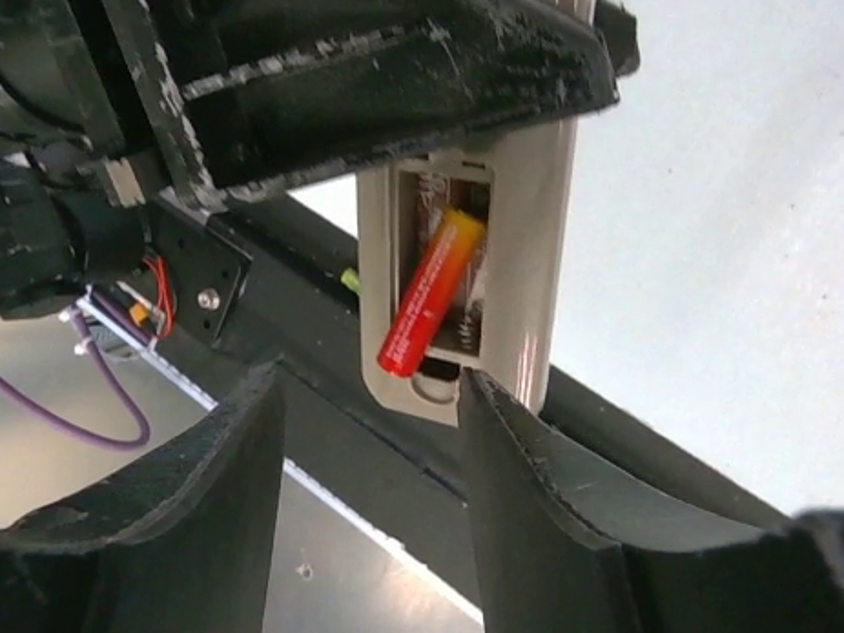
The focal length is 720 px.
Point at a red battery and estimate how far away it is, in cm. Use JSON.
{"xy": [460, 234], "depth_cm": 15.9}
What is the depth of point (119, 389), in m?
0.531
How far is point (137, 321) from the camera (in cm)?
51.7
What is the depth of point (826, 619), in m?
0.032
